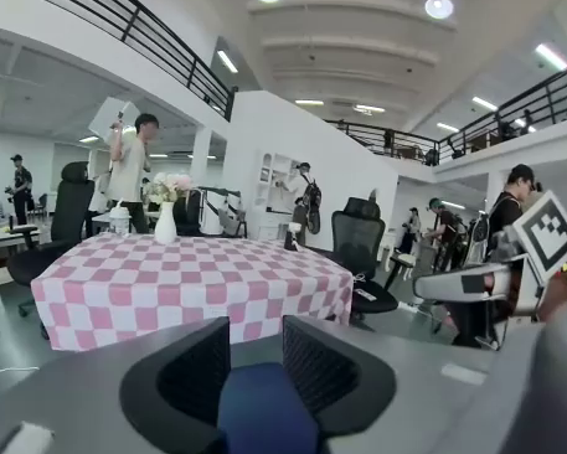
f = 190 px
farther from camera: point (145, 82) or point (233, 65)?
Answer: Point (233, 65)
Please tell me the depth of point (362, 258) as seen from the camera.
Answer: 1.67 metres
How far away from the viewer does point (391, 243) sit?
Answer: 3.65 metres
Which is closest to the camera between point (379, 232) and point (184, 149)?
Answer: Point (379, 232)
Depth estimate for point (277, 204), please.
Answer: 3.80 metres
